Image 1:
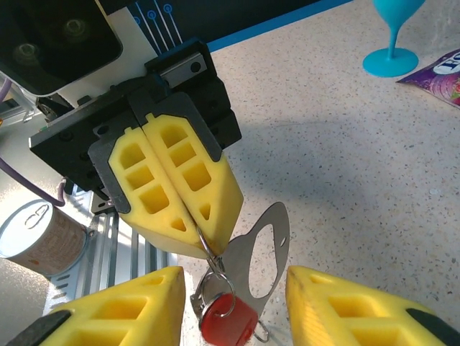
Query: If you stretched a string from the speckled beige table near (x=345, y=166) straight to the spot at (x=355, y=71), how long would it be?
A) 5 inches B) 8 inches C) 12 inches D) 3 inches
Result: B
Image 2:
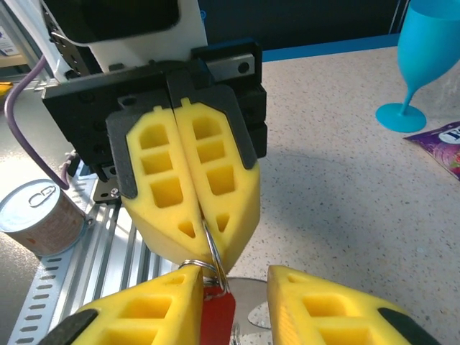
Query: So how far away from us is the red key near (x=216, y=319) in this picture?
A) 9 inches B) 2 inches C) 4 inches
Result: C
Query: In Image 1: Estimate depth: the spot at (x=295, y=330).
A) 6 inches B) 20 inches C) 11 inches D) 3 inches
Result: D
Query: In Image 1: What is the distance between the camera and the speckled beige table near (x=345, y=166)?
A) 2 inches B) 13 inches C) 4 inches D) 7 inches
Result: B
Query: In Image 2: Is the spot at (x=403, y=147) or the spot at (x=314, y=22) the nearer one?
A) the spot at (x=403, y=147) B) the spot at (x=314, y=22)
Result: A
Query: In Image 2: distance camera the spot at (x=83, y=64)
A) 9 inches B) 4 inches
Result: A
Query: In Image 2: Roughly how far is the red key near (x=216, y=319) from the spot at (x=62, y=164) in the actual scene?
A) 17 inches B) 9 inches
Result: A
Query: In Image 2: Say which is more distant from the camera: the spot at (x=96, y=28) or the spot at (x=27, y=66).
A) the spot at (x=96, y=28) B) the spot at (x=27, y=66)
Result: B
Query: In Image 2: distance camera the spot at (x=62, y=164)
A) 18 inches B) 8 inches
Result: A
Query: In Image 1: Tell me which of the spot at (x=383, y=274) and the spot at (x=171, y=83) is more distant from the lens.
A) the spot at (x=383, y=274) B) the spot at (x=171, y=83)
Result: A
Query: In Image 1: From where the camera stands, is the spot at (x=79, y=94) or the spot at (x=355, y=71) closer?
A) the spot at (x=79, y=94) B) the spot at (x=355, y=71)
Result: A
